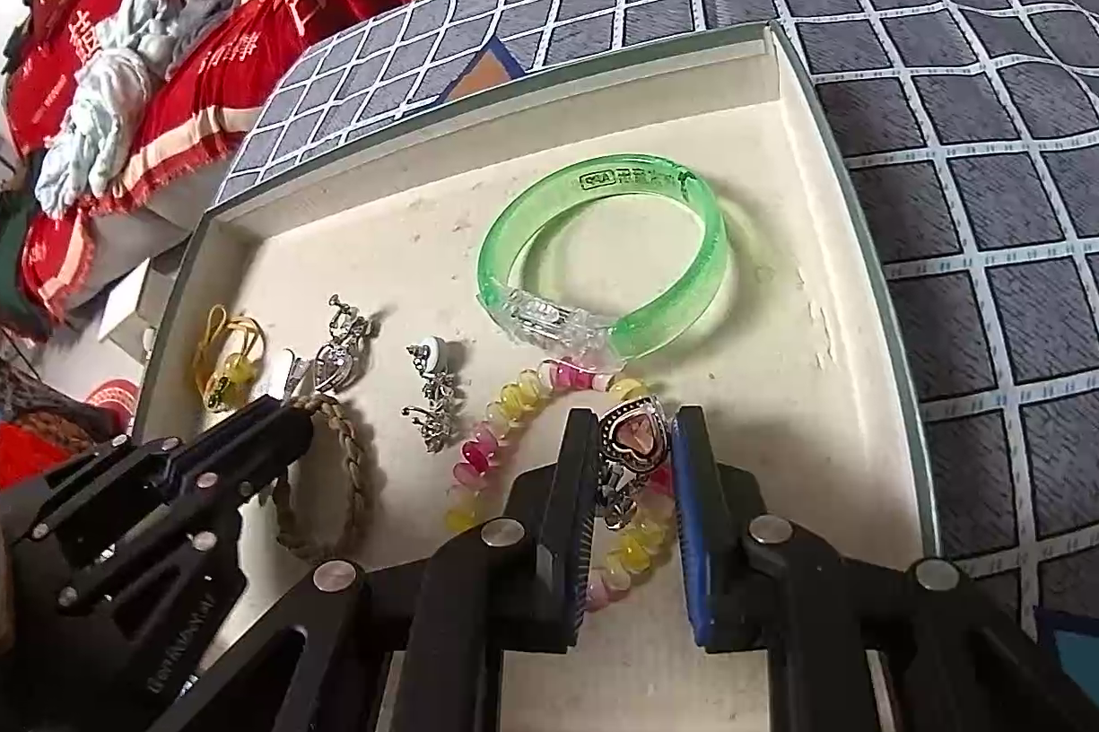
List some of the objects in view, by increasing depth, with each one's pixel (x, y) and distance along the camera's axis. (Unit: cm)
silver charm pendant: [634, 436], 13.6 cm
green plastic bracelet: [582, 338], 14.2 cm
brown braided bracelet: [290, 535], 15.3 cm
silver charm pendant: [436, 422], 15.8 cm
silver charm pendant: [335, 362], 18.0 cm

